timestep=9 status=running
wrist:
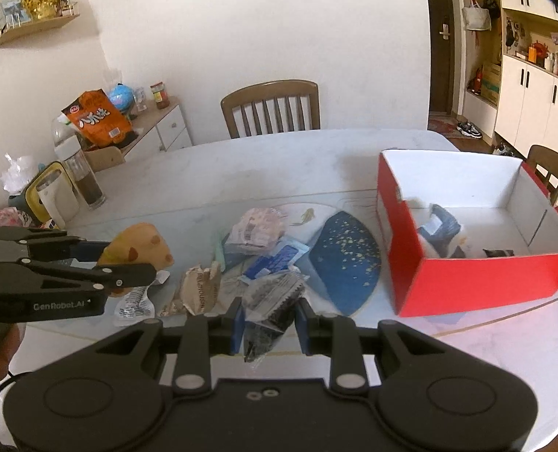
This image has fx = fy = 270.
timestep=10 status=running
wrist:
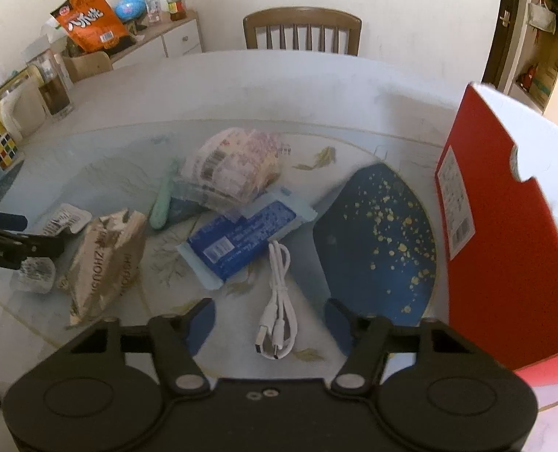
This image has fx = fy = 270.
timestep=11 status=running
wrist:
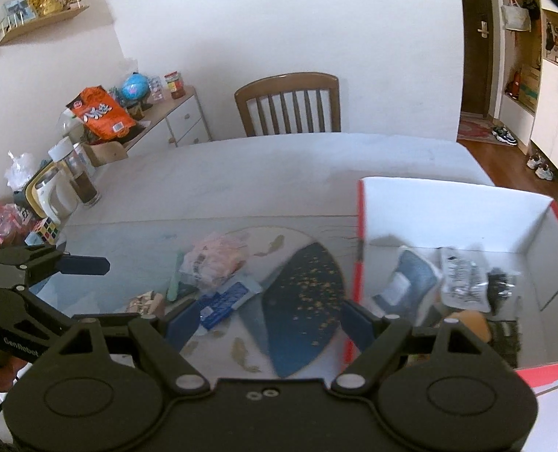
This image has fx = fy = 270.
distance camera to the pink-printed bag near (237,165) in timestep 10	0.195 meters
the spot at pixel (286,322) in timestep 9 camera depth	0.134 meters
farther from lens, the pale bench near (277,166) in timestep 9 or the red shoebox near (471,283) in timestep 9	the pale bench
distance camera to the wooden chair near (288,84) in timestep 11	1.069 meters
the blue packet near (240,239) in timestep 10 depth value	0.187 meters
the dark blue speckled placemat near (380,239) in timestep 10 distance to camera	0.202 meters
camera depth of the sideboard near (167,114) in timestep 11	1.011 meters
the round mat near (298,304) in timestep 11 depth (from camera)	0.317 meters
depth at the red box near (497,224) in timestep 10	0.122 meters
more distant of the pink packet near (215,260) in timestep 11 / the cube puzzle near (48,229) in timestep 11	the cube puzzle
